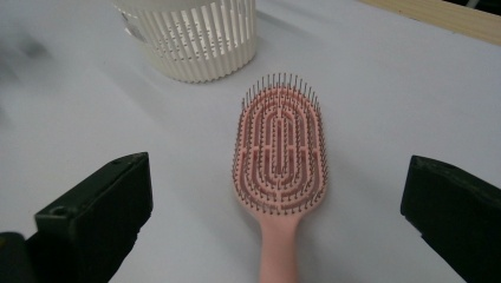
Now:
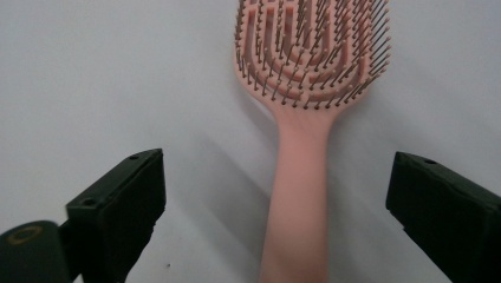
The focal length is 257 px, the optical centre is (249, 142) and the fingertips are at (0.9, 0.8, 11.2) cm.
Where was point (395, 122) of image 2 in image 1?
[347, 219]
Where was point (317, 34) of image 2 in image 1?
[285, 164]
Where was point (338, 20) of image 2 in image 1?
[299, 155]
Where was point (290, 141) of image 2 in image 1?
[269, 237]
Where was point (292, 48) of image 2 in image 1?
[270, 176]
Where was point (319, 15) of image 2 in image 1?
[286, 152]
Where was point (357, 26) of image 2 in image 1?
[312, 157]
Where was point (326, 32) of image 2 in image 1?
[291, 162]
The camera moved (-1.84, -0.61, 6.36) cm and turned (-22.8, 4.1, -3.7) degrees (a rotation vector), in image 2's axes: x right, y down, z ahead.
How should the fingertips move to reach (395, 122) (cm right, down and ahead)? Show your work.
Match in image 1: (347, 219)
Lens distortion: small
Corrected for the turn = (347, 219) rotated by (22.8, -4.1, 3.7) degrees = (321, 119)
Parallax in x = 321 - 395 = -74 px
Pixels from centre = 321 - 249 = 72 px
Depth = (focal length × move right - pixels from centre × move ahead) / parallax = (257 × (-1.84) - 72 × 6.36) / (-74) = (-472.88 - 457.92) / (-74) = -930.8 / (-74) = 12.6 cm
Right of the camera = (x - centre x) × depth / focal length = (395 - 249) × 12.6 / 257 = 7.2 cm
Down from the camera = (y - centre y) × depth / focal length = (122 - 142) × 12.6 / 257 = -1.0 cm
From the fingertips = (right, down, depth) - fingertips = (7.2, -1.0, 12.6) - (0.9, 0.8, 11.2) = (6.3, -1.8, 1.4) cm
Is that point where the fingertips would close? no
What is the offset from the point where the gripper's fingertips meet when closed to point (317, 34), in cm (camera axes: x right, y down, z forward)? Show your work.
Match in image 1: (285, 164)
Lens distortion: small
Corrected for the turn = (285, 164) rotated by (22.8, -4.1, 3.7) degrees = (269, 61)
Parallax in x = 269 - 317 = -48 px
Pixels from centre = 269 - 249 = 20 px
Depth = (focal length × move right - pixels from centre × move ahead) / parallax = (257 × (-1.84) - 20 × 6.36) / (-48) = (-472.88 - 127.2) / (-48) = -600.08 / (-48) = 12.5 cm
Right of the camera = (x - centre x) × depth / focal length = (317 - 249) × 12.5 / 257 = 3.3 cm
Down from the camera = (y - centre y) × depth / focal length = (34 - 142) × 12.5 / 257 = -5.3 cm
From the fingertips = (right, down, depth) - fingertips = (3.3, -5.3, 12.5) - (0.9, 0.8, 11.2) = (2.4, -6.1, 1.3) cm
Is that point where the fingertips would close? no
